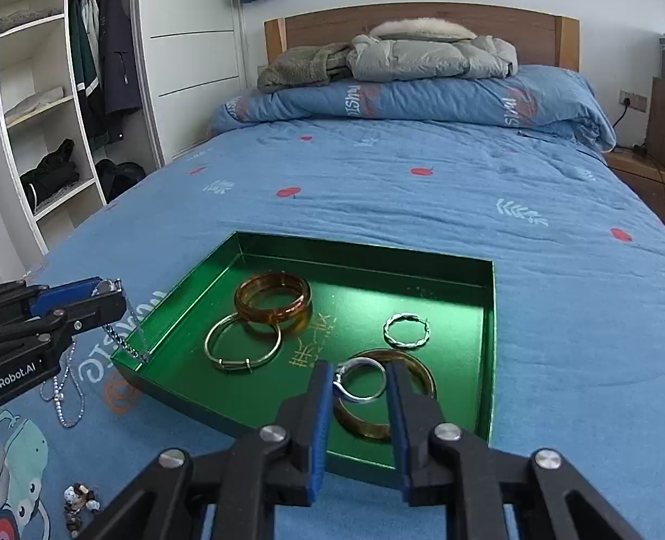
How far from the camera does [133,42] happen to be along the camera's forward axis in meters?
1.009

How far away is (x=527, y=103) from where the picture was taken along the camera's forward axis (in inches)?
33.86

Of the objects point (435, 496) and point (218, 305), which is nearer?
point (435, 496)

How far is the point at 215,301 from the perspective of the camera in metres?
0.341

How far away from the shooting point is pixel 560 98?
2.660 feet

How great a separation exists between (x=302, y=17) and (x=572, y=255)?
5.571 feet

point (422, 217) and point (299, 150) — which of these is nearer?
point (422, 217)

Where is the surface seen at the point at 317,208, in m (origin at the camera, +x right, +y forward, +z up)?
(-0.023, 0.506, 0.094)

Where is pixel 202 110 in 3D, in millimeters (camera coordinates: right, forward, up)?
(-677, 1488, 815)

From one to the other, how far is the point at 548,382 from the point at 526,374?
20 millimetres

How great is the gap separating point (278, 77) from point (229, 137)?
0.299 meters

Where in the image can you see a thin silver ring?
(362,377)

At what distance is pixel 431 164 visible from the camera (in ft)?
2.132

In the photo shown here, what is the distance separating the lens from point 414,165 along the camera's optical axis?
64.5 cm

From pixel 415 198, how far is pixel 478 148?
0.365m

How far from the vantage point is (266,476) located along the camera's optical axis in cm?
6.1

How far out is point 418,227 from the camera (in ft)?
1.421

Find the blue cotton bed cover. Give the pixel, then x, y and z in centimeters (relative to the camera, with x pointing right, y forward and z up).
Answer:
(419, 197), at (13.6, 50.7, 11.5)
